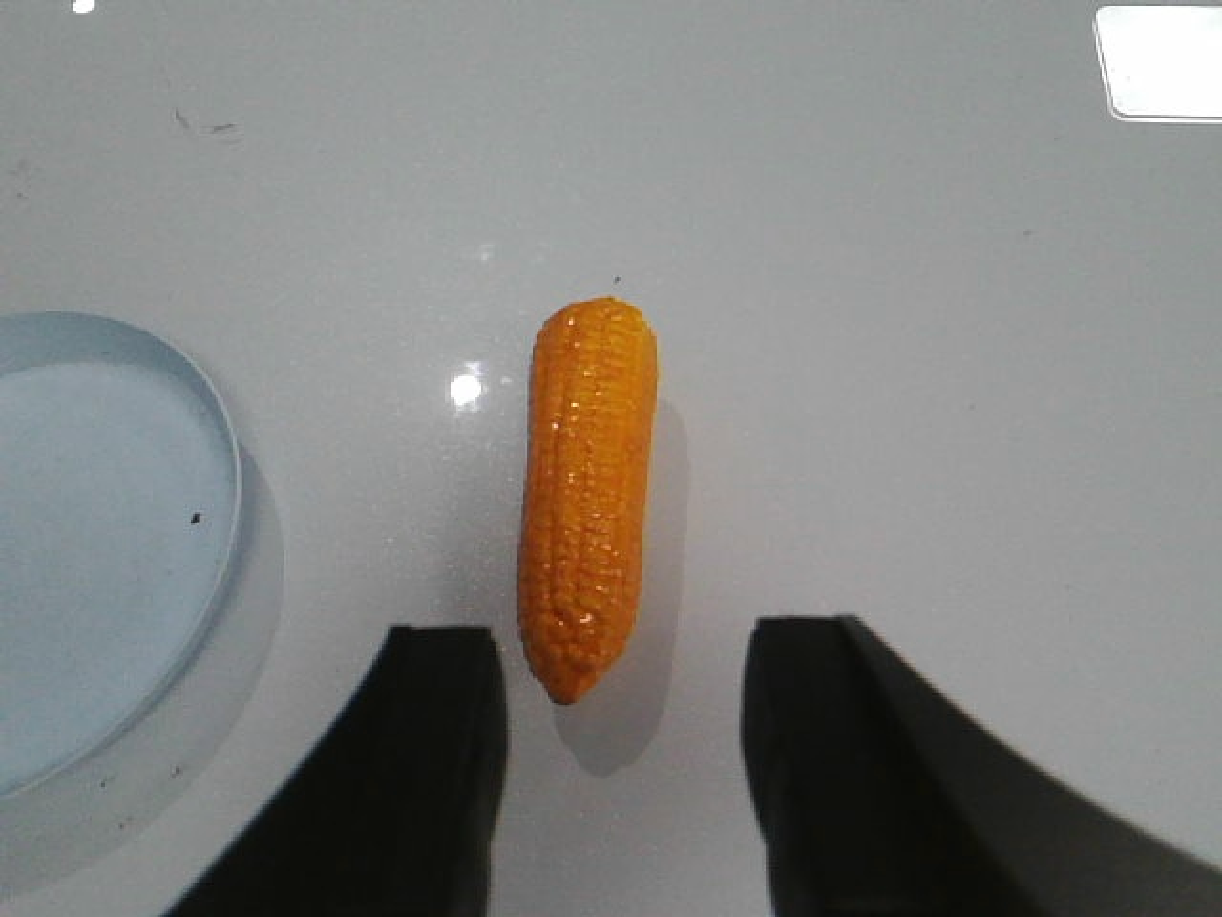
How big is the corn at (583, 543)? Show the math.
Actual span ≈ 13.2 cm
Edge pixels: (573, 699), (599, 300)
Span in the image = √((599 − 573)² + (699 − 300)²) = 400 px
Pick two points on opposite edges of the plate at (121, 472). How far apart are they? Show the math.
Actual span ≈ 15.6 cm
Edge pixels: (120, 321), (120, 734)
Span in the image = 734 − 321 = 413 px
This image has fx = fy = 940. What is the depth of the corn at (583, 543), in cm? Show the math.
Depth = focal length × actual span ÷ span in the image = 940 × 13.2 ÷ 400 = 31.0 cm
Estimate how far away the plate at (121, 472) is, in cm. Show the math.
Depth = focal length × actual span ÷ span in the image = 940 × 15.6 ÷ 413 = 35.5 cm
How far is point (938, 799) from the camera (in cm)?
8.0
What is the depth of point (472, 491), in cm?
34.2
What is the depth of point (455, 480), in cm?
34.4
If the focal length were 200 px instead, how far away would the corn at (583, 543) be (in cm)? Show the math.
Depth = focal length × actual span ÷ span in the image = 200 × 13.2 ÷ 400 = 6.6 cm
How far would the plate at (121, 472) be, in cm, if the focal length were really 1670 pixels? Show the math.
Depth = focal length × actual span ÷ span in the image = 1670 × 15.6 ÷ 413 = 63.1 cm
